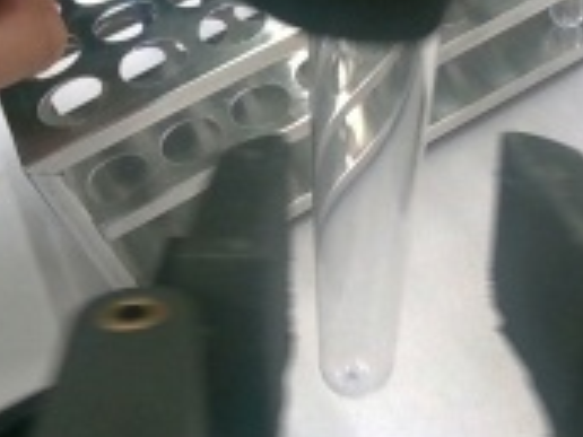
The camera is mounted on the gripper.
Query: Which one is deeper in the image, point (479, 164) or point (550, 177)?
Result: point (479, 164)
Query: Which is farther away in this picture, point (177, 28) or point (574, 140)?
Result: point (574, 140)
Query: I need the actual distance from point (479, 164) to point (25, 96), not the on-screen one. A rough figure will do.
Result: 0.14 m
Query: Which is closer to where the photo was taken from, point (577, 5) or point (25, 96)?
Result: point (25, 96)
Query: Less than 0.1 m from the camera: is that where point (455, 5) is? True or false?
Result: false
Query: Estimate, in the real 3D scene, the distance from point (577, 5) to point (455, 5). A rough figure will do.
Result: 0.05 m
